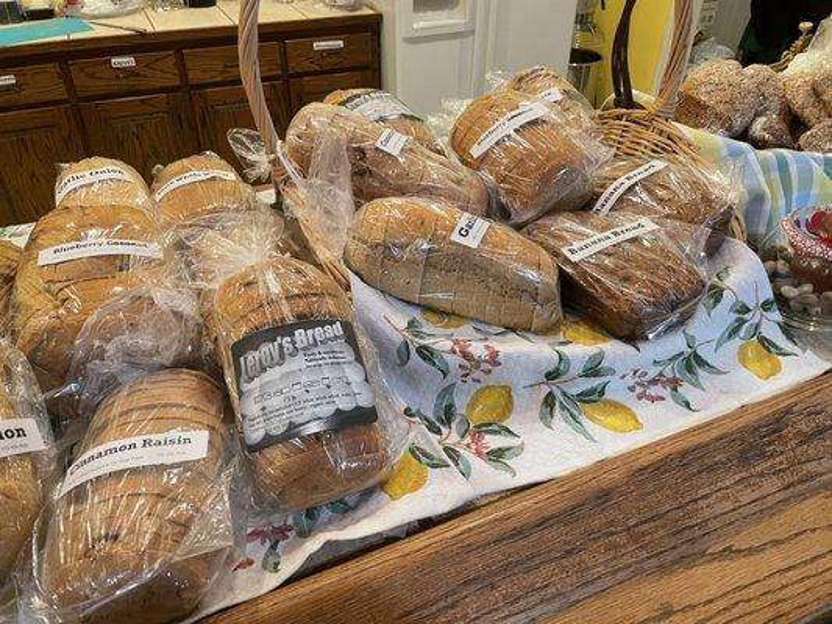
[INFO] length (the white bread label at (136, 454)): 11 cm.
